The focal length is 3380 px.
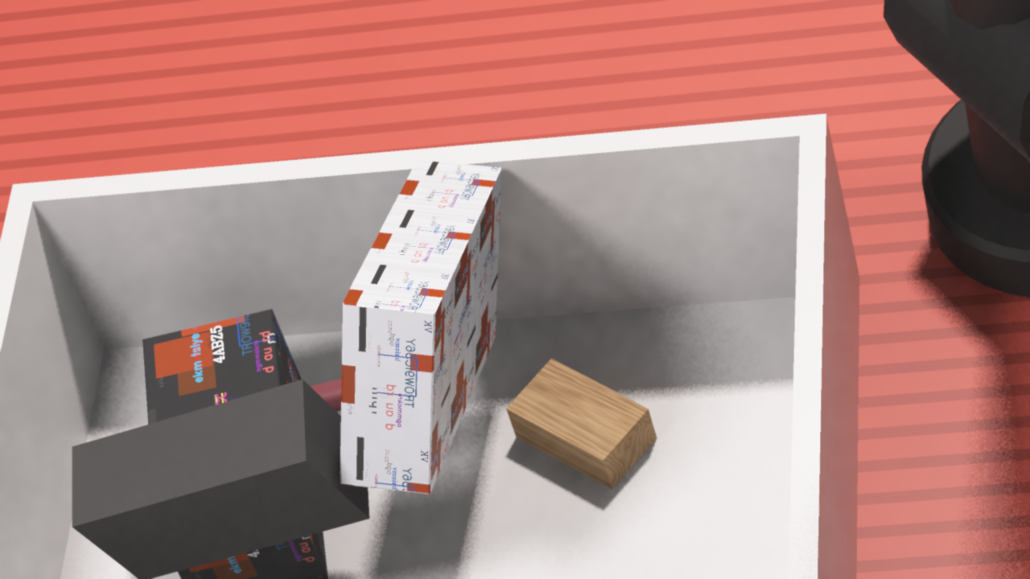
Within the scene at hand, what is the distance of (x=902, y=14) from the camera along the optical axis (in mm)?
1576

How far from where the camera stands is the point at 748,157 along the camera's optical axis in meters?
1.582

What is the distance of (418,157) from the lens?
1609 millimetres

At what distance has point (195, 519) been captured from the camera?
1.502 meters

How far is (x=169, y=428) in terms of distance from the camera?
1.503 metres

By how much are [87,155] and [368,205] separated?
0.848ft

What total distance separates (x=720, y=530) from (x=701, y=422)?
65mm

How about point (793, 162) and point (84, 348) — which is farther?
point (84, 348)

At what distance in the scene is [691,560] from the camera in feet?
5.156

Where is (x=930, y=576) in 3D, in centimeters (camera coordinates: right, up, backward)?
(18.9, -13.1, -154.2)

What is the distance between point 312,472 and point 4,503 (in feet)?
0.602

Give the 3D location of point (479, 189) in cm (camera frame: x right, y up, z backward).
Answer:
(-1.6, 4.7, -157.2)

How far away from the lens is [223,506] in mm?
1493

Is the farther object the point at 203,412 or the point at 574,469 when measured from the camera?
the point at 574,469

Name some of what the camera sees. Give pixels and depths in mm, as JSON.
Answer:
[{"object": "block", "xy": [215, 482], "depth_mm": 1478}]

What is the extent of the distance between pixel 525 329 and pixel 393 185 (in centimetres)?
11.5

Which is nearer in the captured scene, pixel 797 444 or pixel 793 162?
pixel 797 444

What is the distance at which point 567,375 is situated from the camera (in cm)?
162.7
